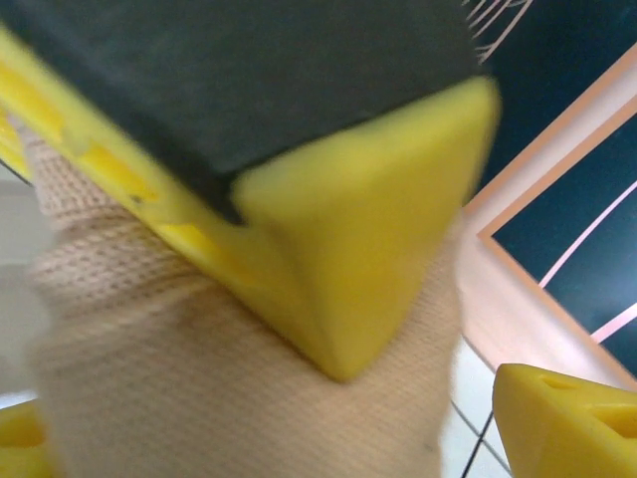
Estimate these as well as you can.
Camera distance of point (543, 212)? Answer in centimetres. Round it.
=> Its depth is about 40 cm.
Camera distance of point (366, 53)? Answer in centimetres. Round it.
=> Its depth is about 4 cm.
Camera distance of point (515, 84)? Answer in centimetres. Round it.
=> Its depth is about 39 cm.
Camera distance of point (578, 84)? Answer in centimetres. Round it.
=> Its depth is about 36 cm.
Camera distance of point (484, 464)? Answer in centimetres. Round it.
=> Its depth is about 37 cm.
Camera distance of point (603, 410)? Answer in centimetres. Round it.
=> Its depth is about 7 cm.
